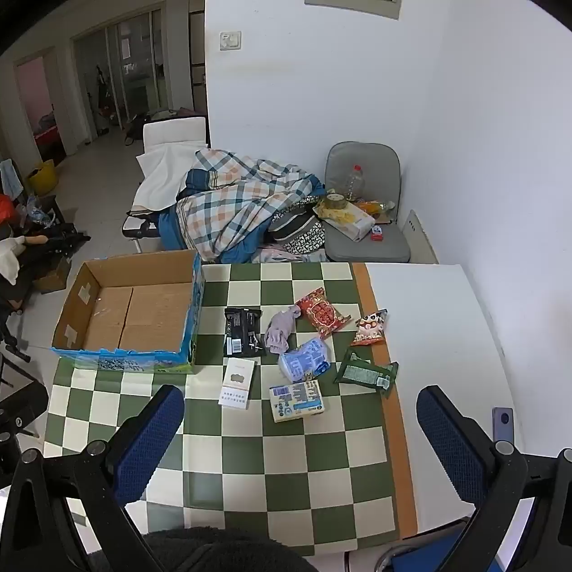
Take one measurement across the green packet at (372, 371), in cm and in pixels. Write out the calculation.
True span ~ 12.3 cm
Endpoints: (340, 362), (395, 379)
Span in pixels = sqrt((395 - 340)**2 + (379 - 362)**2) = 58 px
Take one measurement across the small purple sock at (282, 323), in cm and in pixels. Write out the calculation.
True span ~ 11.4 cm
Endpoints: (272, 353), (289, 306)
Span in pixels = sqrt((289 - 272)**2 + (353 - 306)**2) = 50 px
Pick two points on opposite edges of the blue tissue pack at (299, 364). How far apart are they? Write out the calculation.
True span ~ 10.7 cm
Endpoints: (283, 373), (328, 350)
Span in pixels = sqrt((328 - 283)**2 + (373 - 350)**2) = 51 px
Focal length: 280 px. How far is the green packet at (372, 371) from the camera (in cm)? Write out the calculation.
Distance = focal length * true span / span in pixels = 280 * 12.3 / 58 = 59.4 cm
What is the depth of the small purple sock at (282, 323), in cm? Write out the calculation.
Distance = focal length * true span / span in pixels = 280 * 11.4 / 50 = 63.8 cm
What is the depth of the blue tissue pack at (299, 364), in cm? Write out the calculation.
Distance = focal length * true span / span in pixels = 280 * 10.7 / 51 = 58.7 cm
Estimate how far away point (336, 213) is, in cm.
124.8
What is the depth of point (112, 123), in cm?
331.6
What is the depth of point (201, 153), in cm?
115.7
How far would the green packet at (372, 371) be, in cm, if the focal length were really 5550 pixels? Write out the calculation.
Distance = focal length * true span / span in pixels = 5550 * 12.3 / 58 = 1177.0 cm
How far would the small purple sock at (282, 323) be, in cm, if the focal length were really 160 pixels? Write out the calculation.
Distance = focal length * true span / span in pixels = 160 * 11.4 / 50 = 36.5 cm
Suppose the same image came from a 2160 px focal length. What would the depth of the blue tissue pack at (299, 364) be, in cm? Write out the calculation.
Distance = focal length * true span / span in pixels = 2160 * 10.7 / 51 = 453.2 cm
